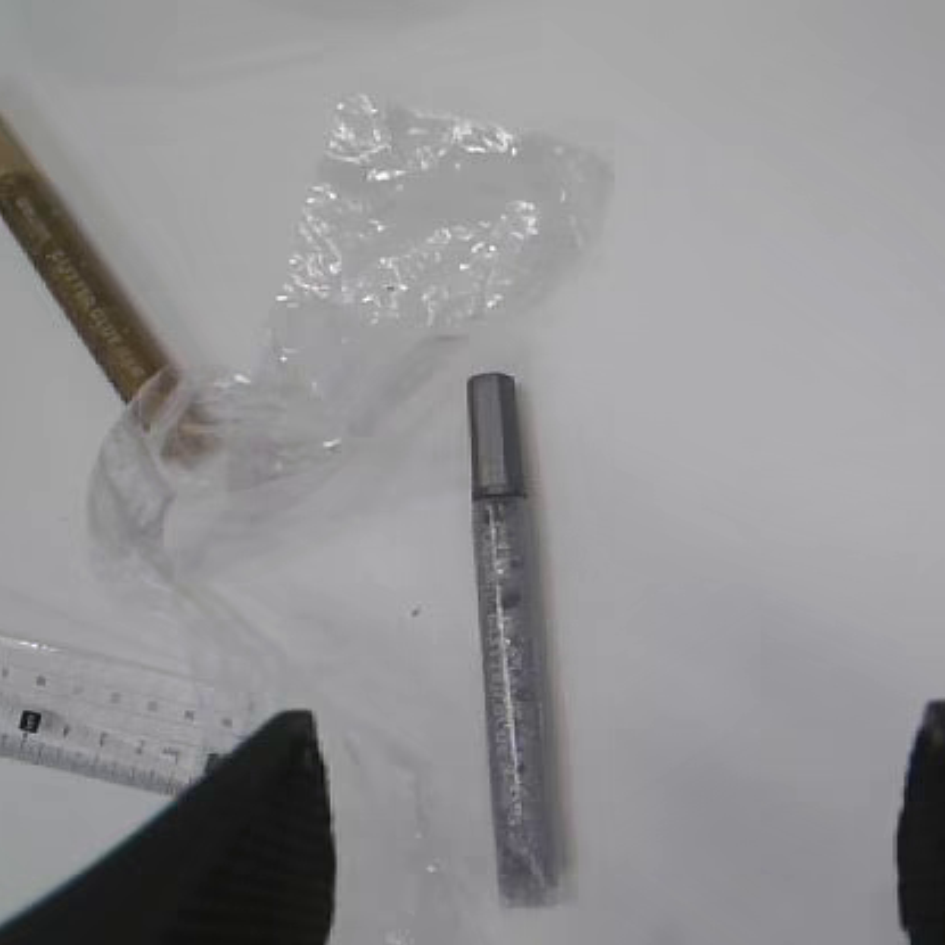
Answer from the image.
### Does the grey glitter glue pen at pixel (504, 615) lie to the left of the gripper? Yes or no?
yes

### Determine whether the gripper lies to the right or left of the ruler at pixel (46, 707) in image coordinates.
right

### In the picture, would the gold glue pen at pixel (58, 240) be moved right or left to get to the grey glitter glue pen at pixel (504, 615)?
right

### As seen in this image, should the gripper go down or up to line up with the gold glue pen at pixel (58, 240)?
up

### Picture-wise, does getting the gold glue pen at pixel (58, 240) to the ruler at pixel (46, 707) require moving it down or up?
down

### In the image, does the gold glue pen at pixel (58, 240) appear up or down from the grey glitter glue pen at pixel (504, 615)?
up

